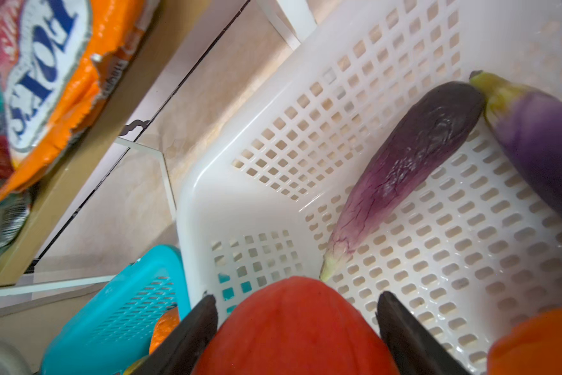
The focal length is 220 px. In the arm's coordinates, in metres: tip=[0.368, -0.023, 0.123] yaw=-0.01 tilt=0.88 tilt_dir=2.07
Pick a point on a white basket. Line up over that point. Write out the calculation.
White basket: at (252, 206)
Where the gripper would land: (359, 276)
Error right in the image ≈ -0.070 m
Error up in the image ≈ 0.054 m
Image right, in the arm's axes = (cos(yaw), sin(yaw)) = (cos(-0.01), sin(-0.01)) = (1.000, -0.010)
Image up, in the arm's axes = (-sin(yaw), cos(yaw)) = (0.010, 1.000)
Move = error right × image right + error up × image up = -0.070 × (1.000, -0.010) + 0.054 × (0.010, 1.000) = (-0.069, 0.055) m
Goal = tip + move = (0.368, -0.023) + (-0.069, 0.055) = (0.299, 0.032) m
Distance to move = √((-0.069)² + 0.055²) = 0.088 m
Lined up before moving (within 0.02 m)? 0.088 ≥ 0.02, so no
